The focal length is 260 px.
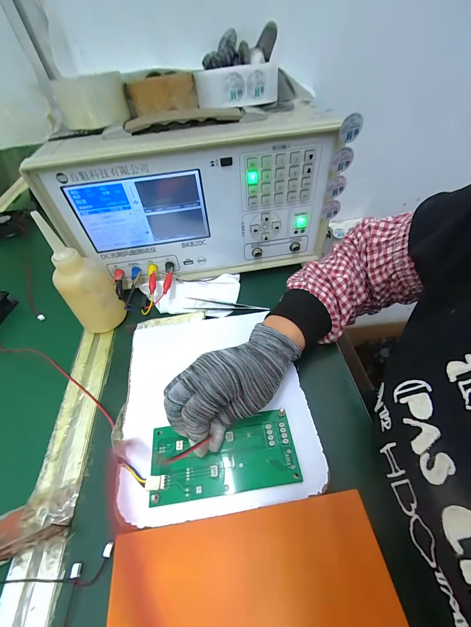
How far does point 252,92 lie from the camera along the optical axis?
1.034 feet

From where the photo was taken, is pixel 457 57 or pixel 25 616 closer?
pixel 25 616

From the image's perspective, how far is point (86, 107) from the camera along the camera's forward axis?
30.2 cm

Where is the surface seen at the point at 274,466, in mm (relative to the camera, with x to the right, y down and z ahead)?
(35, 140, 238)

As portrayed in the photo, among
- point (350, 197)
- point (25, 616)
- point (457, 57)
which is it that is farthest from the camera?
point (350, 197)

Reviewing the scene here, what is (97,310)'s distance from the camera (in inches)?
13.74

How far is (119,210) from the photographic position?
0.32 metres

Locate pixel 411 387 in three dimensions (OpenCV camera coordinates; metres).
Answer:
(0.141, 0.060, 0.208)

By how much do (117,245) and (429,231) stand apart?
0.36 metres

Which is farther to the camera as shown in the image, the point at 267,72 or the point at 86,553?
the point at 267,72

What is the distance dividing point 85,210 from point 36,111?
0.697 ft

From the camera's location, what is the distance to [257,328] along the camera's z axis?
29.2 centimetres

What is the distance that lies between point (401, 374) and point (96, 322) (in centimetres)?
36.3

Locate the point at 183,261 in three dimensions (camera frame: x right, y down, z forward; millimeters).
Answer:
(-79, -79, 391)

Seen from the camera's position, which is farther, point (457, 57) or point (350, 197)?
point (350, 197)

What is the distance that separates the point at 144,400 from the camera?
0.29 meters

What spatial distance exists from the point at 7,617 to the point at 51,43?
588 millimetres

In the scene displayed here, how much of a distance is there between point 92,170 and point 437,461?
405 millimetres

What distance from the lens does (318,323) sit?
0.31 m

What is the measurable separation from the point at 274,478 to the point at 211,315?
212mm

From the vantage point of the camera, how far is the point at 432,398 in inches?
7.51

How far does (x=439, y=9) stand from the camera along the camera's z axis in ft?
0.85

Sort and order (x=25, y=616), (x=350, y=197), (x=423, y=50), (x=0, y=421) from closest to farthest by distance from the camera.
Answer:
(x=25, y=616)
(x=423, y=50)
(x=0, y=421)
(x=350, y=197)
